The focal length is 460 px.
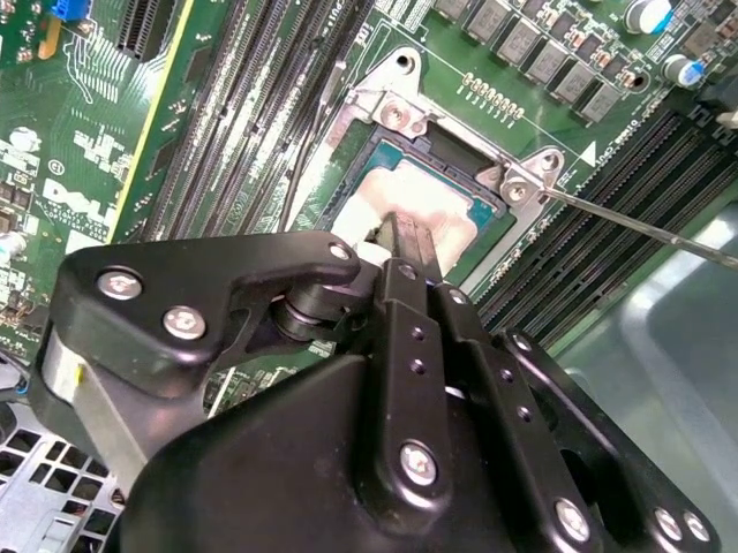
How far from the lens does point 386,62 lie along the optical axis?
0.132m

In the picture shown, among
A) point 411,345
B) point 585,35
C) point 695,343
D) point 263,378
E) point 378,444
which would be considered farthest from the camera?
point 263,378

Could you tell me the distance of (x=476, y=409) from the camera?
0.087 m

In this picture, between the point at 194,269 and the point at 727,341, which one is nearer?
the point at 194,269

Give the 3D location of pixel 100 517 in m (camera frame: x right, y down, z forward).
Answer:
(-0.133, 0.122, 0.227)

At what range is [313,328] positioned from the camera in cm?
11.0

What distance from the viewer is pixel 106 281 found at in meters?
0.069

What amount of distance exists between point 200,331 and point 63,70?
116mm

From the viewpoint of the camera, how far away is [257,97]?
0.137 meters

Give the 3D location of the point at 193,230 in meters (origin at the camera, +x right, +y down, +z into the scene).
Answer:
(-0.061, -0.015, 0.161)

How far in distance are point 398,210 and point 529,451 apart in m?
0.092

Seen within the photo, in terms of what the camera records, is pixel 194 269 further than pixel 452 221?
No

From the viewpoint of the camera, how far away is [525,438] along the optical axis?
0.252 feet

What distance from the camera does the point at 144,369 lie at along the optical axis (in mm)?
65

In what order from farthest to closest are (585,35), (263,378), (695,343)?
(263,378), (695,343), (585,35)

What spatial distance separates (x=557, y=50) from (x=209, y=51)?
3.75 inches

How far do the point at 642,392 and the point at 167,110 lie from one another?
0.563 ft

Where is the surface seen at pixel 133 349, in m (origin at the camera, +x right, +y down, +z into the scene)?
(-0.033, 0.011, 0.064)

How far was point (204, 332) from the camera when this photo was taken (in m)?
0.070

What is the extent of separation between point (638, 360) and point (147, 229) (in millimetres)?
179

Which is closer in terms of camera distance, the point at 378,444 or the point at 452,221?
the point at 378,444

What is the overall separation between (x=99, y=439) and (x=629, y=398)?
16.0cm

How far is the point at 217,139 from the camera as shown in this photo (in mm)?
143
